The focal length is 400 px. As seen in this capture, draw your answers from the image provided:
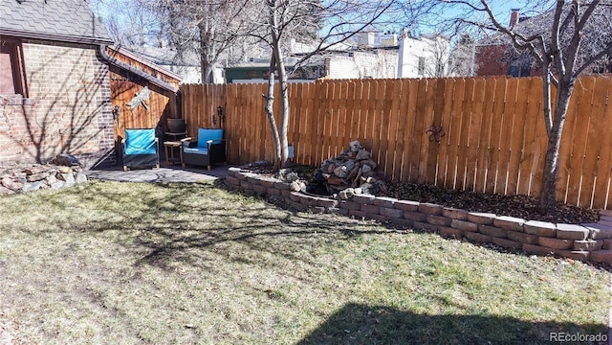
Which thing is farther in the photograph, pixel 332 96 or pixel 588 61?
pixel 332 96

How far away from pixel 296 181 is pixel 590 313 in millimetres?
3867

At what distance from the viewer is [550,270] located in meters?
3.60

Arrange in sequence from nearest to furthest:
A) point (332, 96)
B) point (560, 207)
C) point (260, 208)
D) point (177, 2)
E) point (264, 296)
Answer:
1. point (264, 296)
2. point (560, 207)
3. point (260, 208)
4. point (332, 96)
5. point (177, 2)

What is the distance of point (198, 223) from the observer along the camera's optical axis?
4973 millimetres

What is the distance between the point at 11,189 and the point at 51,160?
59.8 inches

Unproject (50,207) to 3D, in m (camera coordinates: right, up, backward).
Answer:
(-3.63, -0.50, -5.63)

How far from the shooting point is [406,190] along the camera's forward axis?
18.4ft

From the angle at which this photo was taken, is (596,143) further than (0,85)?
No

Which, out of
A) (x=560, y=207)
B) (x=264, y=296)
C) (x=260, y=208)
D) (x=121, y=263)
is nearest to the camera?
(x=264, y=296)

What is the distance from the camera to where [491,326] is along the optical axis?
2764 millimetres

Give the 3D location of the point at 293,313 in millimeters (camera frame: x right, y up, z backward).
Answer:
(-97, -1062, -2986)

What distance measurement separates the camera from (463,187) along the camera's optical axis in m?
5.50

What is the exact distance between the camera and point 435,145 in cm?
568

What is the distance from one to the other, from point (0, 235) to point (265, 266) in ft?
10.7

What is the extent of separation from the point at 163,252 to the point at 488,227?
11.3ft

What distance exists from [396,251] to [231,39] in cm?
516

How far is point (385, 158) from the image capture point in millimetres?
6207

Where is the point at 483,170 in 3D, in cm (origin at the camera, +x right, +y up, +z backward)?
(238, 3, -532)

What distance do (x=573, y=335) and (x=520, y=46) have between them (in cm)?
321

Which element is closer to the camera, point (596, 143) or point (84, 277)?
point (84, 277)

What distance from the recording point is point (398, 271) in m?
3.64

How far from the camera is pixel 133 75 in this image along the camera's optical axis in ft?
29.0
